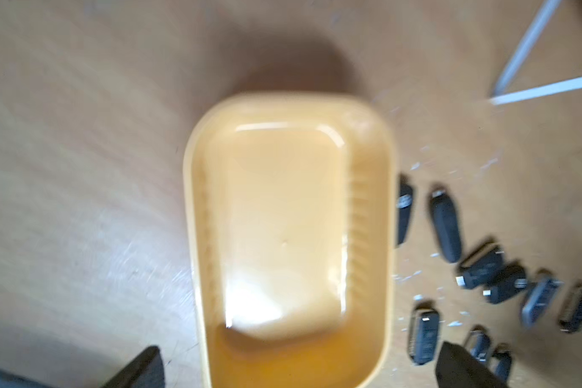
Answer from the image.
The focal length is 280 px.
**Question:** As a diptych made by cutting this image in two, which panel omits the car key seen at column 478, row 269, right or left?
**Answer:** left

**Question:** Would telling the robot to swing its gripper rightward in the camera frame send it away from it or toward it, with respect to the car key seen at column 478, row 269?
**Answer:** toward it

